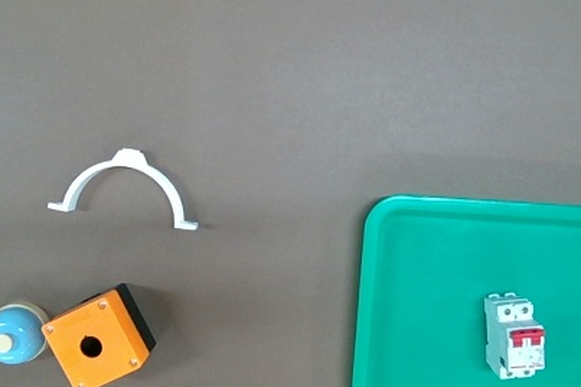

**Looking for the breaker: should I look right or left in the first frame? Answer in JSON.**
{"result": "right"}

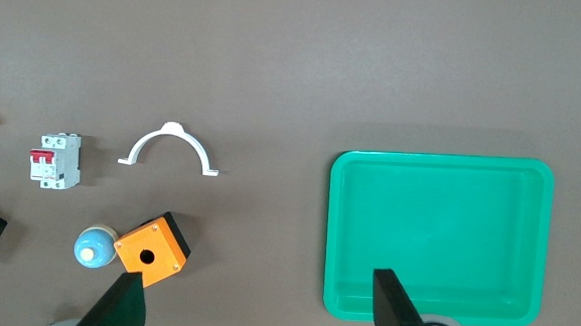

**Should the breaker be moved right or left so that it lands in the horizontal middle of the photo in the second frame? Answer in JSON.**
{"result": "right"}

